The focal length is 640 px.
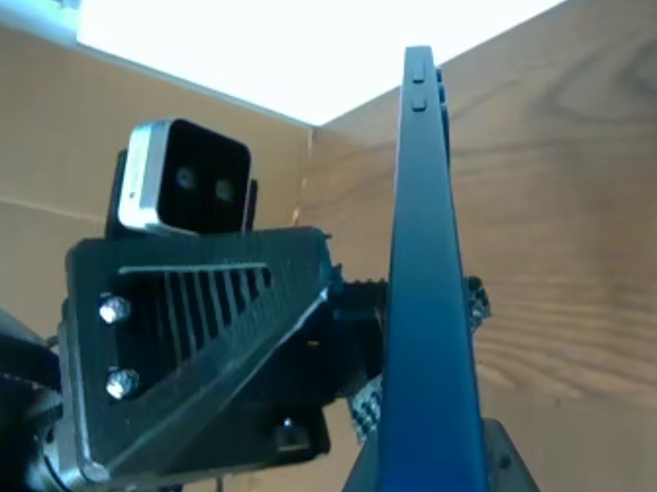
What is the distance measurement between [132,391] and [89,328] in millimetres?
21

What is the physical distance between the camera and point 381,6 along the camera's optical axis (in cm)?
63.7

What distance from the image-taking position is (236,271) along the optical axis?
17.0 centimetres

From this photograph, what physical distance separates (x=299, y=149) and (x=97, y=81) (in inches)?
11.51

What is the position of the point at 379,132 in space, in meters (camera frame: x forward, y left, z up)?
(0.819, -0.068, 0.146)

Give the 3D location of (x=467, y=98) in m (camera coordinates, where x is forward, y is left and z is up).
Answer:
(0.657, -0.148, 0.155)

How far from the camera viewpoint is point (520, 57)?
1.945 feet

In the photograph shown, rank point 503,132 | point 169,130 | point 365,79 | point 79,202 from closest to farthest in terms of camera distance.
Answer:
point 169,130 < point 503,132 < point 365,79 < point 79,202

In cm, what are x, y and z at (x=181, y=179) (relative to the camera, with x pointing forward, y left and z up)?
(24.3, 5.3, 2.5)

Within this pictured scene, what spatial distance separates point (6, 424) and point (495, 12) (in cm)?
53.3

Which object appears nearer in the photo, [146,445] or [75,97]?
[146,445]

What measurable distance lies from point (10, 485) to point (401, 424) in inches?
9.49

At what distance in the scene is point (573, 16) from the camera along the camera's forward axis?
1.769 feet

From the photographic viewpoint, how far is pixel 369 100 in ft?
2.829

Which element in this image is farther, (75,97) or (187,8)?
(75,97)

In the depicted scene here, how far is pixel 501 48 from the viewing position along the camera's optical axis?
625mm

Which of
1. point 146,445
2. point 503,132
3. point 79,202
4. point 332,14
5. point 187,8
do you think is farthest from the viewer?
point 79,202

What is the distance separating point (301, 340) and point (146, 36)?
0.678 meters

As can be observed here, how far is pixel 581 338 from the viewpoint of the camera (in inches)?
18.01

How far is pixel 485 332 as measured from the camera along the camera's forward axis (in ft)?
1.825

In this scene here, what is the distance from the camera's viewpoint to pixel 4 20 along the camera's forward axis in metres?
0.835

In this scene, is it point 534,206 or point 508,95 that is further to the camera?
point 508,95

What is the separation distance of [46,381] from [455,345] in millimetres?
217
